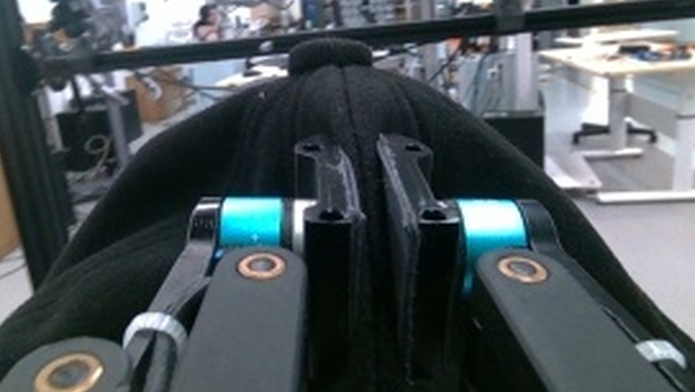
From the lens, point (670,260) is about 2.25 m away.
Of the two, point (539,313) and point (6,206), the farther is point (6,206).
In this photo, of point (34,149) and point (591,172), the more distant one is point (591,172).
Measured from the camera, point (624,139) is 3.53 m away.
Going straight from point (34,149) to point (539,313) covers 1.29 m.
